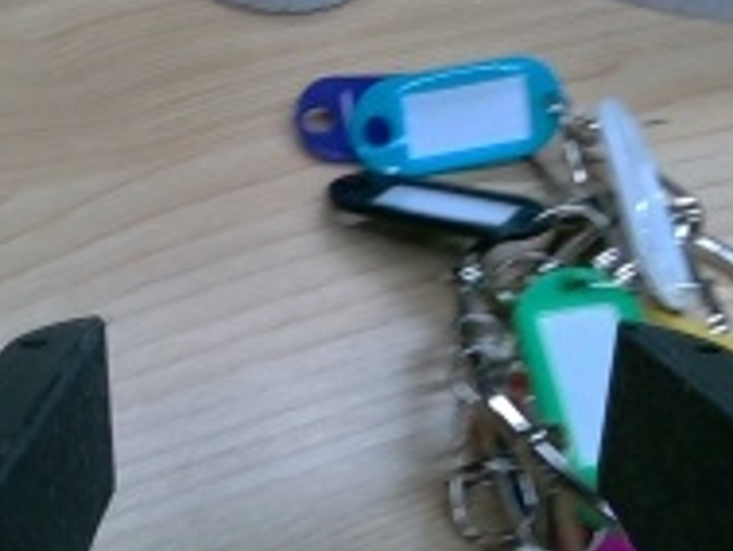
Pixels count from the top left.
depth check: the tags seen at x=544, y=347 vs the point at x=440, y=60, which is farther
It's the point at x=440, y=60.
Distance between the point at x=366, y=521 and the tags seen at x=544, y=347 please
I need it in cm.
Best guess: 4.3 centimeters.
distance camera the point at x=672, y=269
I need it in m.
Depth: 0.167 meters.
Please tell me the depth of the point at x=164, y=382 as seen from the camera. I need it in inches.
Roughly 6.1 inches from the viewpoint.
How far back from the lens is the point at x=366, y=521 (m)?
0.145 meters.
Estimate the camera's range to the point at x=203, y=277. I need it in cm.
Around 17.0 centimeters.
